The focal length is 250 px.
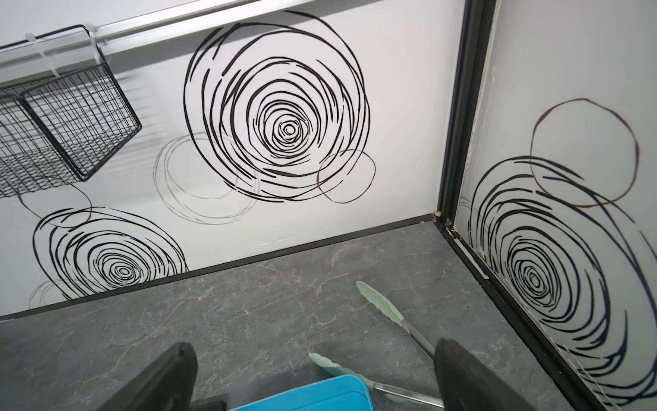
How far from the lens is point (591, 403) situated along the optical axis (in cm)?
33.6

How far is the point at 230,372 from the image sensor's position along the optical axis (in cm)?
37.2

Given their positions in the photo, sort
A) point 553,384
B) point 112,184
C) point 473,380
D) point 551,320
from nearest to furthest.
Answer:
point 473,380, point 553,384, point 551,320, point 112,184

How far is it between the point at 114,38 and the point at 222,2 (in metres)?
0.151

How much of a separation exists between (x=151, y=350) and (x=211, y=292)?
0.129 metres

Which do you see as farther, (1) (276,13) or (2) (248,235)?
(2) (248,235)

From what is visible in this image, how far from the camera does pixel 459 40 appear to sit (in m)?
0.418

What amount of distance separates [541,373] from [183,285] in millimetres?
609

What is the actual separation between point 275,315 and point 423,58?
477mm

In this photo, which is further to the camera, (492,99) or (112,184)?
(112,184)

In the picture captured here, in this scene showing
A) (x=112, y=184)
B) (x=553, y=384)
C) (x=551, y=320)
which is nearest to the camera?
(x=553, y=384)

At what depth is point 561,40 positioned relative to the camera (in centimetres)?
29.7

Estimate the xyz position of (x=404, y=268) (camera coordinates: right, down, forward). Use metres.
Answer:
(0.139, 0.110, 0.471)

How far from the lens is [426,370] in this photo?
0.339 metres

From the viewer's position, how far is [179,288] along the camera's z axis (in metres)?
0.514

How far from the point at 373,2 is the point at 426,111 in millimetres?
190

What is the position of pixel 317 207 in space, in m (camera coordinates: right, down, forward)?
(-0.026, 0.005, 0.548)

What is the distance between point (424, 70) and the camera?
43.3 centimetres

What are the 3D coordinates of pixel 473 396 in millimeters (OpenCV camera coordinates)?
(42, 51, 74)

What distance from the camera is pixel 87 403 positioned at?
1.194 ft

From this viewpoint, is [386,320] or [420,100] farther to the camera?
[420,100]

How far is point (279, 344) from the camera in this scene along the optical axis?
1.293 ft

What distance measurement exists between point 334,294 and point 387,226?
210 mm
